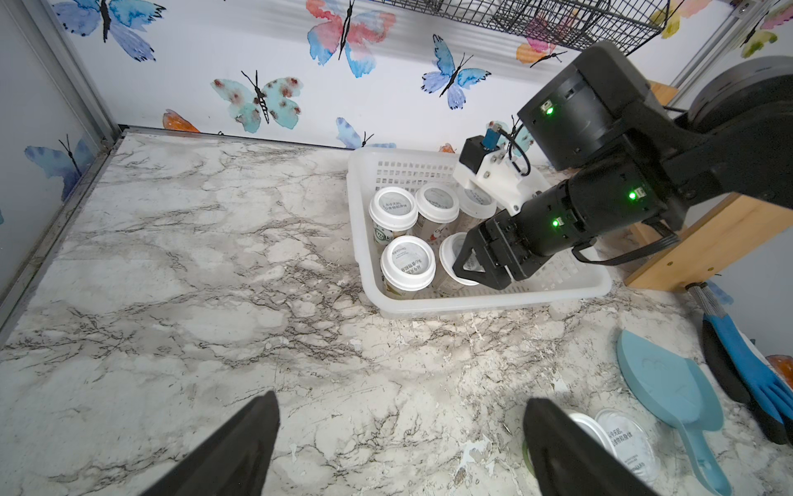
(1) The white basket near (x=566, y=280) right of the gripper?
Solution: yes
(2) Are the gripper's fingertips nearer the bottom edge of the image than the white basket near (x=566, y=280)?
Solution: Yes.
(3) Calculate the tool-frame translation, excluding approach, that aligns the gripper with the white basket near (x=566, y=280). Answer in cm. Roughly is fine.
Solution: It's 24 centimetres to the right and 13 centimetres down in the gripper's frame.
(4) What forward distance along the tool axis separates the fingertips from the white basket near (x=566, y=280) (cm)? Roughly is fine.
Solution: 29 centimetres along the approach axis.
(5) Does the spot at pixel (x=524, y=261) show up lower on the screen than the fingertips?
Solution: No.
